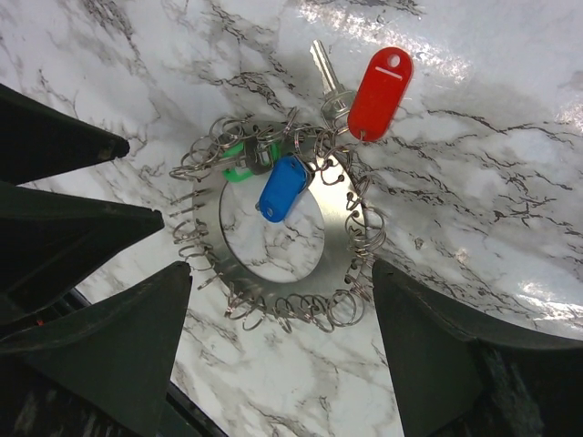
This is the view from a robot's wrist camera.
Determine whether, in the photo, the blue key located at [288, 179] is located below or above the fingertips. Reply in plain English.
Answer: In the photo, the blue key located at [288, 179] is above the fingertips.
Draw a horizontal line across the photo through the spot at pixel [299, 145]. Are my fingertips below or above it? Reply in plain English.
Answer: In the photo, the fingertips are below the spot at pixel [299, 145].
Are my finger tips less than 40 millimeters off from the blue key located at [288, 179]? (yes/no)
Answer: no
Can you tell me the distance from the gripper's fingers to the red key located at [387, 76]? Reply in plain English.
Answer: approx 112 millimeters
